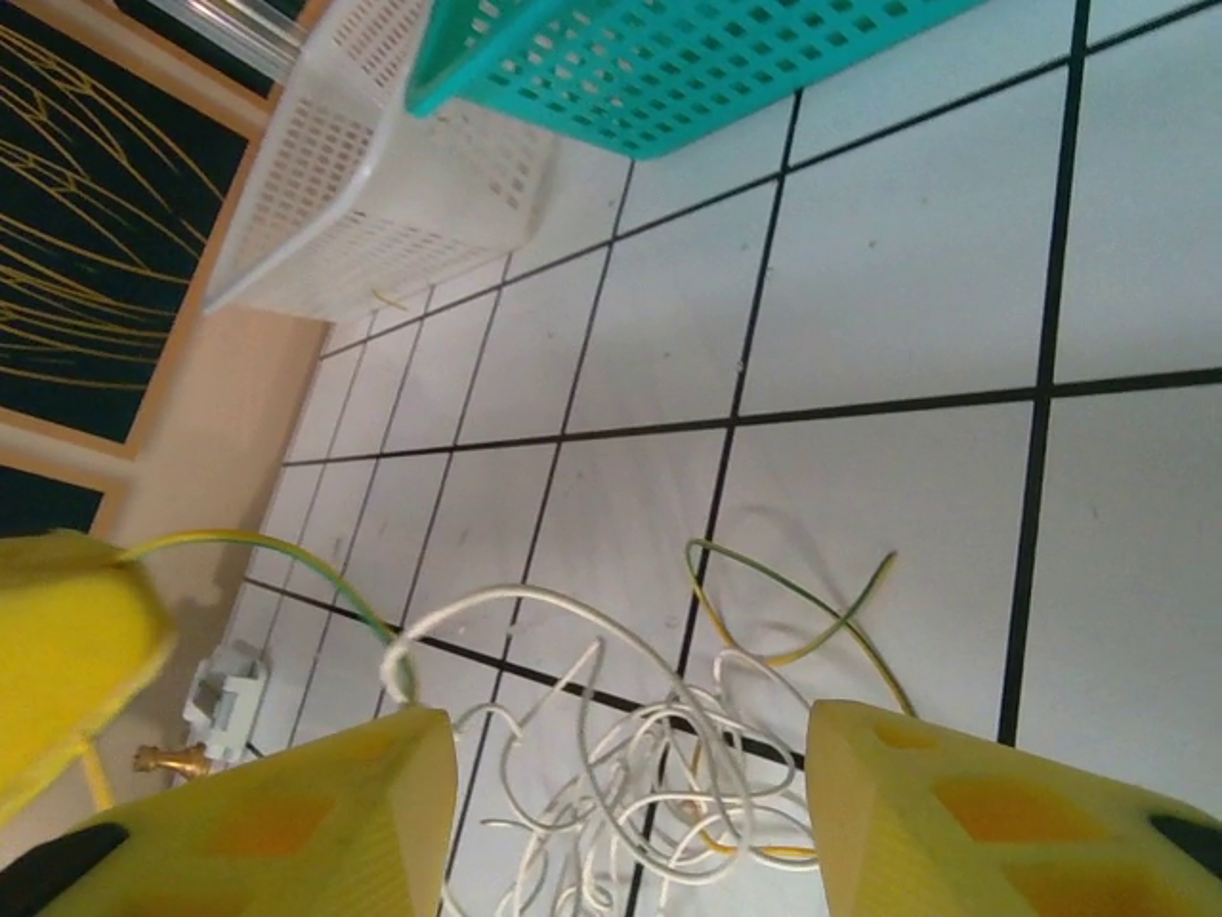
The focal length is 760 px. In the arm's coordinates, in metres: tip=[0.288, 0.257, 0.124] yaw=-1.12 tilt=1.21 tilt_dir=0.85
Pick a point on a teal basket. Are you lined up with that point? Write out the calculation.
Teal basket: at (634, 77)
Spot straight below the gripper: (1019, 823)
Gap right in the image ≈ -0.038 m
Gap up in the image ≈ 0.254 m
Image right, in the arm's axes = (cos(yaw), sin(yaw)) = (cos(-1.12), sin(-1.12)) = (0.436, -0.900)
Image up, in the arm's axes = (-sin(yaw), cos(yaw)) = (0.900, 0.436)
Move = gap right × image right + gap up × image up = -0.038 × (0.436, -0.900) + 0.254 × (0.900, 0.436) = (0.212, 0.145) m
Goal = tip + move = (0.288, 0.257) + (0.212, 0.145) = (0.500, 0.402) m
Distance to move = √(0.212² + 0.145²) = 0.257 m
Lined up (within 0.02 m)? 0.257 ≥ 0.02, so no
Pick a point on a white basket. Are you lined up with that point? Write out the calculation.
White basket: at (367, 205)
Spot straight below the gripper: (1019, 823)
Gap right in the image ≈ -0.173 m
Gap up in the image ≈ 0.273 m
Image right, in the arm's axes = (cos(yaw), sin(yaw)) = (cos(-1.12), sin(-1.12)) = (0.436, -0.900)
Image up, in the arm's axes = (-sin(yaw), cos(yaw)) = (0.900, 0.436)
Move = gap right × image right + gap up × image up = -0.173 × (0.436, -0.900) + 0.273 × (0.900, 0.436) = (0.170, 0.275) m
Goal = tip + move = (0.288, 0.257) + (0.170, 0.275) = (0.458, 0.532) m
Distance to move = √(0.170² + 0.275²) = 0.323 m
Lined up (within 0.02 m)? 0.323 ≥ 0.02, so no
